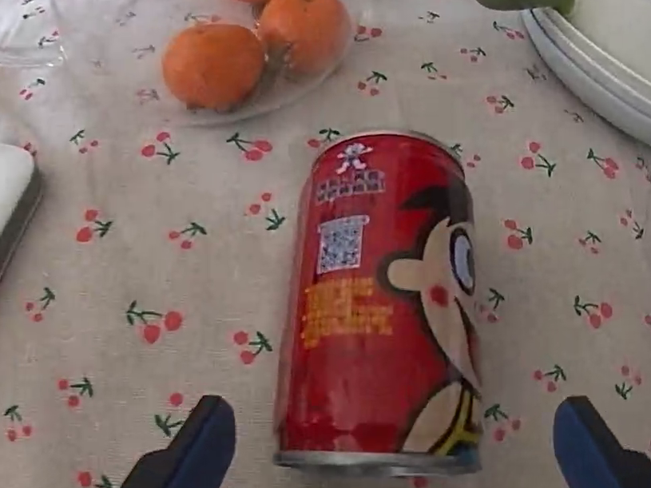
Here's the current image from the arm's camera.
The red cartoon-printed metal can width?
4.3 cm
